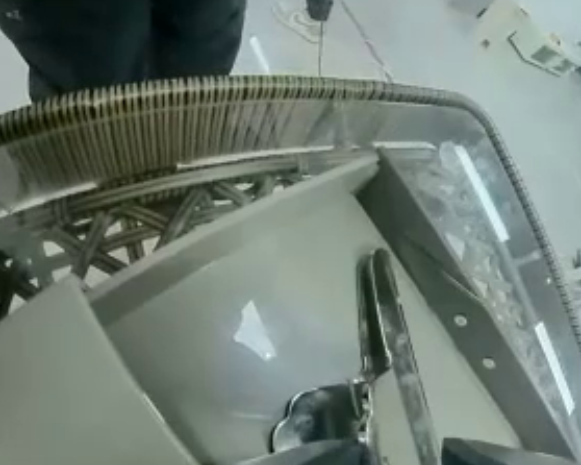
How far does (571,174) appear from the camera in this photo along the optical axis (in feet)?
5.241

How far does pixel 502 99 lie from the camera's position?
1635 millimetres

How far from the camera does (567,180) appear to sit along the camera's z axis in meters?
1.549

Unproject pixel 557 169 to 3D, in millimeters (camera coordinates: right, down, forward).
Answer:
(1654, -487, 1548)

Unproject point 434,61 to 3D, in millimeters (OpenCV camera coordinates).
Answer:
(707, -965, 1526)

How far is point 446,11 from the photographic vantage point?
1.851 metres

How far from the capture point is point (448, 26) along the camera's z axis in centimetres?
176.5

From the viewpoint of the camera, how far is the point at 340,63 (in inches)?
51.08

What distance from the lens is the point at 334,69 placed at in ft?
4.176

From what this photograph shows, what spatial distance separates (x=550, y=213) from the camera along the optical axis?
135.3 centimetres

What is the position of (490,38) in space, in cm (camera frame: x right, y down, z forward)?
(126.5, -144.6, 178.7)

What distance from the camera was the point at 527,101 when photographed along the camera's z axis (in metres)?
1.751
